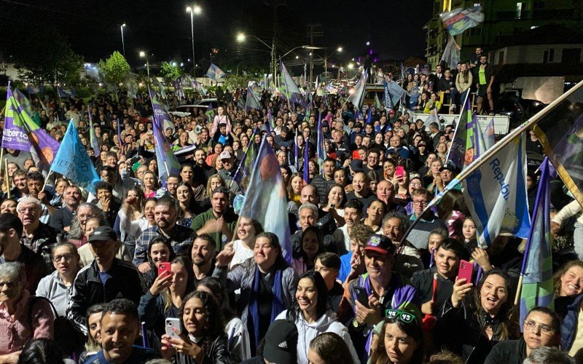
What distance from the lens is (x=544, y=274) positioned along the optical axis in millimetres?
3803

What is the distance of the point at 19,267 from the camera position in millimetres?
3660

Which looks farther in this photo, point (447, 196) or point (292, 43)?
point (292, 43)

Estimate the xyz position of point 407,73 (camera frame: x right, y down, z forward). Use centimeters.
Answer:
(639, -599, 2689)

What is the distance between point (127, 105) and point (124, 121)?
1067 centimetres

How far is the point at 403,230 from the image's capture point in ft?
16.5

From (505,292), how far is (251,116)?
14.5 m

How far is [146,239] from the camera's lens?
17.3 ft

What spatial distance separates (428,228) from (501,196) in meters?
1.10

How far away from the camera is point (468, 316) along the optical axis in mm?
3676

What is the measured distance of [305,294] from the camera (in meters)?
3.58

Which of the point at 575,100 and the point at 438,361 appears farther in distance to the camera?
the point at 575,100

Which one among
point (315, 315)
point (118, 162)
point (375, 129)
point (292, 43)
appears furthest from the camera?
point (292, 43)

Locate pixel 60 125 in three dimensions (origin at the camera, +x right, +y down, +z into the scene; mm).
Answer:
(-7374, -1806, 15633)

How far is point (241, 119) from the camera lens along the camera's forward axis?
17.8m

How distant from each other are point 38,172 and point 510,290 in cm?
669

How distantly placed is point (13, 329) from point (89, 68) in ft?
227

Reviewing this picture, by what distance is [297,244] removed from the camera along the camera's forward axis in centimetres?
516

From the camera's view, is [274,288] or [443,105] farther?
[443,105]

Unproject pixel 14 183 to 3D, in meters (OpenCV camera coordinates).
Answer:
(-4.42, 0.03, 7.79)

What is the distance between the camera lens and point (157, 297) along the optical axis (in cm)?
397

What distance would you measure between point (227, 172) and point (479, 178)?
490cm

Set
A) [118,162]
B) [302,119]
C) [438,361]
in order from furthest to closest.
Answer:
[302,119], [118,162], [438,361]
